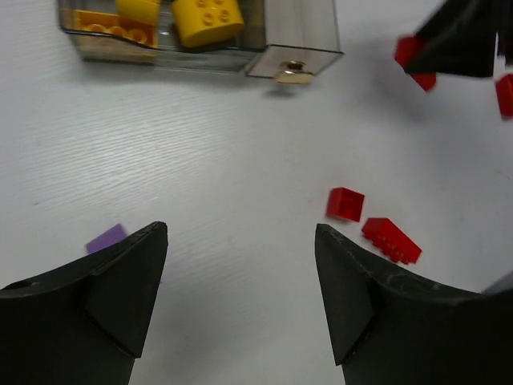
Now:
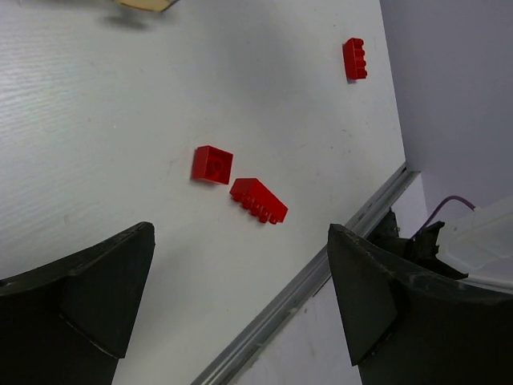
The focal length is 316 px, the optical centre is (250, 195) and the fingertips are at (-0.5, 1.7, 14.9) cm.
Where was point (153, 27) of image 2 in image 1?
[301, 94]
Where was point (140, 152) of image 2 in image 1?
[285, 192]
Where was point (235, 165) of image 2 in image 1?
[367, 206]
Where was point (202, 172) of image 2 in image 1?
[336, 209]
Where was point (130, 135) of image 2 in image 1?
[278, 179]
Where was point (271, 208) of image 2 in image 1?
[403, 248]
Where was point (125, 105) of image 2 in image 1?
[276, 155]
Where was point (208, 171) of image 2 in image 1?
[340, 209]
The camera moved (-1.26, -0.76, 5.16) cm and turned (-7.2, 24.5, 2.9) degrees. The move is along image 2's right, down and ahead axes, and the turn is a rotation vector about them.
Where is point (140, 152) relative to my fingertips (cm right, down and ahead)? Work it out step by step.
Match in image 1: (285, 192)
Lens distortion: small
Without the rotation = (285, 192) rotated by (7.2, -24.5, -2.9) degrees = (144, 152)
Shift in x = 144 - 140 = 4 px, too small to triangulate
Depth by eye ≈ 27.3 cm
Right of the camera = (x - centre x) × depth / focal length = (140 - 250) × 27.3 / 316 = -9.5 cm
Down from the camera = (y - centre y) × depth / focal length = (152 - 195) × 27.3 / 316 = -3.7 cm
Offset = (right, down, depth) - fingertips = (-9.5, -3.7, 27.3) - (-0.5, 1.7, 14.9) = (-9.0, -5.4, 12.4) cm
Would the fingertips close on that exact spot? no
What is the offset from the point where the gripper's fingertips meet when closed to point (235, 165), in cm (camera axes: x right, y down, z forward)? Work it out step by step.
Match in image 1: (367, 206)
Lens distortion: small
Without the rotation = (367, 206) rotated by (7.2, -24.5, -2.9) degrees = (226, 164)
Shift in x = 226 - 235 = -9 px, too small to triangulate
Depth by eye ≈ 34.9 cm
Right of the camera = (x - centre x) × depth / focal length = (235 - 250) × 34.9 / 316 = -1.7 cm
Down from the camera = (y - centre y) × depth / focal length = (165 - 195) × 34.9 / 316 = -3.3 cm
Offset = (right, down, depth) - fingertips = (-1.7, -3.3, 34.9) - (-0.5, 1.7, 14.9) = (-1.2, -5.0, 20.0) cm
Would the fingertips close on that exact spot? no
